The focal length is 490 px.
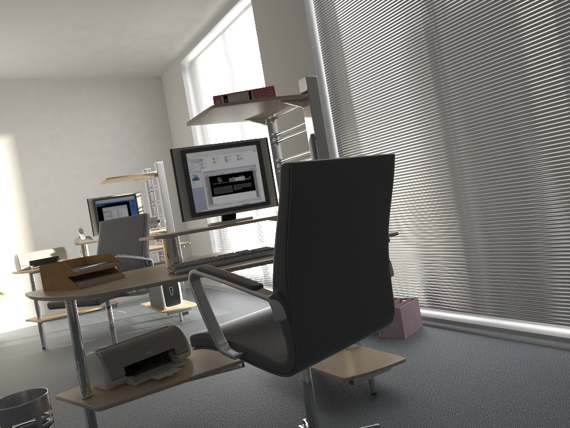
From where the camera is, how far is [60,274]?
6.93ft

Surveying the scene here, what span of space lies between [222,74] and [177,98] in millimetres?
1300

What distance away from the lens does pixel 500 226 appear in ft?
9.03

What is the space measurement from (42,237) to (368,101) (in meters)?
4.53

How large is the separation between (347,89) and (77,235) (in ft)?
13.8

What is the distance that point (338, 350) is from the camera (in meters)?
1.50

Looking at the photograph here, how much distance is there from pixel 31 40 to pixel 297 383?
4444 mm

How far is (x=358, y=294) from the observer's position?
1.56 m

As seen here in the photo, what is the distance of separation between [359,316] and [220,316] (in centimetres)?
326

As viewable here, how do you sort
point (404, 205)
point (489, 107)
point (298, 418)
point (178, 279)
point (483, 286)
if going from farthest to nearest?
point (404, 205) → point (483, 286) → point (489, 107) → point (298, 418) → point (178, 279)

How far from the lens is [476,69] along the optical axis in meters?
2.72

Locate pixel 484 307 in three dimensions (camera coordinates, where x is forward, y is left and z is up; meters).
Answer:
(2.93, -1.18, -0.56)

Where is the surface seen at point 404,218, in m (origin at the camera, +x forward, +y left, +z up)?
(3.39, -0.82, -0.03)

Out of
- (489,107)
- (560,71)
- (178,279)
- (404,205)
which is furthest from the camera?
(404,205)

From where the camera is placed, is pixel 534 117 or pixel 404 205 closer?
pixel 534 117

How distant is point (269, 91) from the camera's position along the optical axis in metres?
2.53

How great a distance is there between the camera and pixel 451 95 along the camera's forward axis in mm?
2898

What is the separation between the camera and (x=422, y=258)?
330cm

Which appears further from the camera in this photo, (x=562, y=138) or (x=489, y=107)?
(x=489, y=107)

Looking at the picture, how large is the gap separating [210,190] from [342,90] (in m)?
1.66

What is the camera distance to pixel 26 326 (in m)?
5.90

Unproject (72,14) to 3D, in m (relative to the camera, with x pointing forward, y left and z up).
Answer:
(4.56, 1.97, 1.84)

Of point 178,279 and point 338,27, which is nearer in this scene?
point 178,279
